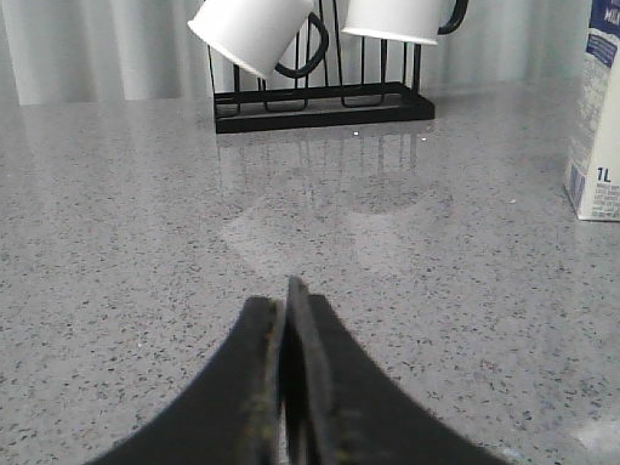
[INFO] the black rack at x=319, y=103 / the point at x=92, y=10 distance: 31 cm
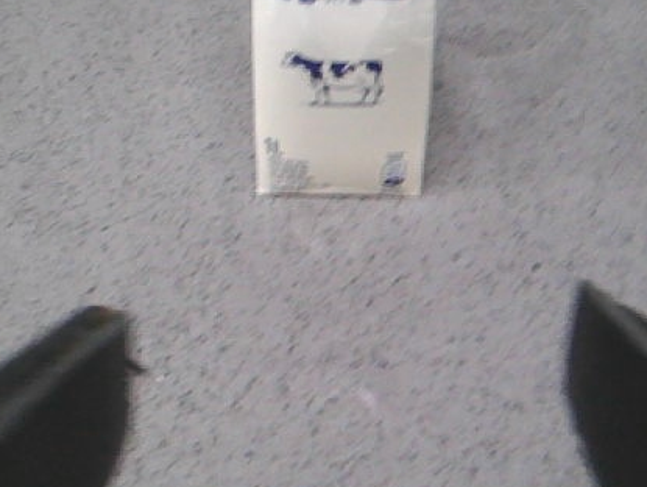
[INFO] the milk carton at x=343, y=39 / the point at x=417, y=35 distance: 3 cm
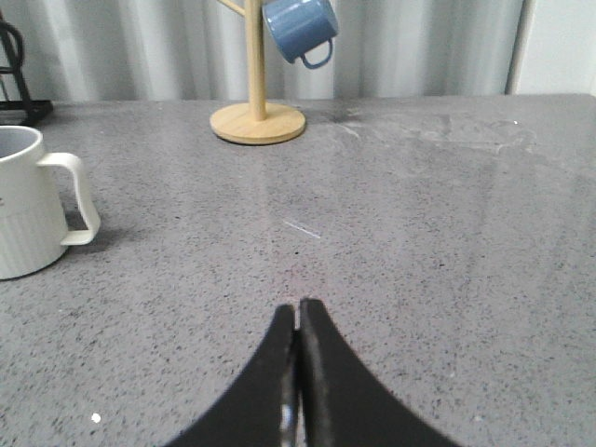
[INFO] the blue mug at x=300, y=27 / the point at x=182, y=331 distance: 37 cm
